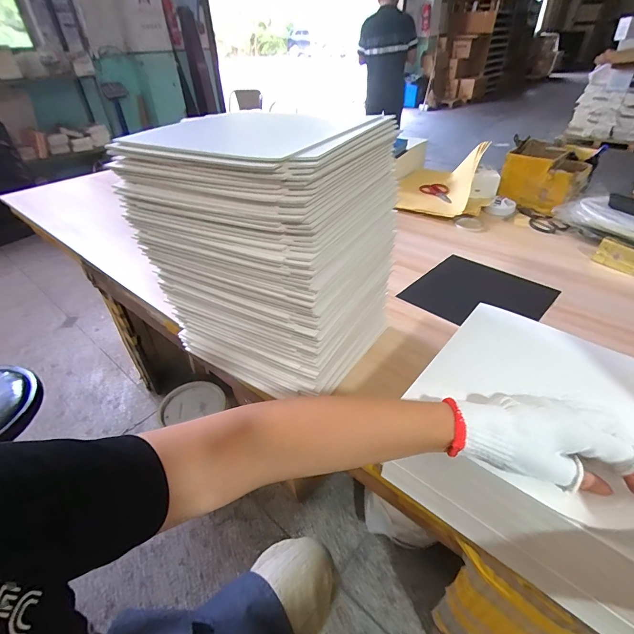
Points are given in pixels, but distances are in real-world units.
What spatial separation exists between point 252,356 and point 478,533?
37.6 centimetres

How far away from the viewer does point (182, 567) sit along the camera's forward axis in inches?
42.87

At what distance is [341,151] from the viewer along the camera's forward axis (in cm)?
38.8

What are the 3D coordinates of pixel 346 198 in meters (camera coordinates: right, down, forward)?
(0.036, -0.143, 0.424)

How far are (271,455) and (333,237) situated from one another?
0.811 feet

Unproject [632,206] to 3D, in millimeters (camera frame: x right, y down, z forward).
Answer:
(797, -279, 891)

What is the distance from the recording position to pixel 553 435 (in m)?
0.305

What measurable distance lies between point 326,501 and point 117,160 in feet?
3.719

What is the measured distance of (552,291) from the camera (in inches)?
30.32

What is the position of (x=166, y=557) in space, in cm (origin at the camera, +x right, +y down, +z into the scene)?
(-46.7, 74.9, 109.7)

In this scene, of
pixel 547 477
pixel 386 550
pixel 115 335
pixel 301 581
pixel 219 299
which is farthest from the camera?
pixel 115 335

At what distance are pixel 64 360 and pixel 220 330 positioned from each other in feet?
5.542

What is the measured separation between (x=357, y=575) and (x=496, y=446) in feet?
3.298

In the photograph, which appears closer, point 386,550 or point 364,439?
point 364,439

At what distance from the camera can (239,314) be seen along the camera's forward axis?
20.21 inches

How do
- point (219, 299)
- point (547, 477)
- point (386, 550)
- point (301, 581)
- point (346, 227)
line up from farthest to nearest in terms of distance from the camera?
point (386, 550), point (301, 581), point (219, 299), point (346, 227), point (547, 477)

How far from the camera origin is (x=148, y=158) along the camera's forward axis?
0.422 metres

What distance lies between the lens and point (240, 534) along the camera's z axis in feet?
3.827

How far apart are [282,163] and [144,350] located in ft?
4.376

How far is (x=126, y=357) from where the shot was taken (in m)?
1.764

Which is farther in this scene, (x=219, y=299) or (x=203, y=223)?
(x=219, y=299)

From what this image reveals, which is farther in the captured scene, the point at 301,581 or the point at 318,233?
the point at 301,581

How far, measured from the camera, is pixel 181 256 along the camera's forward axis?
1.575ft
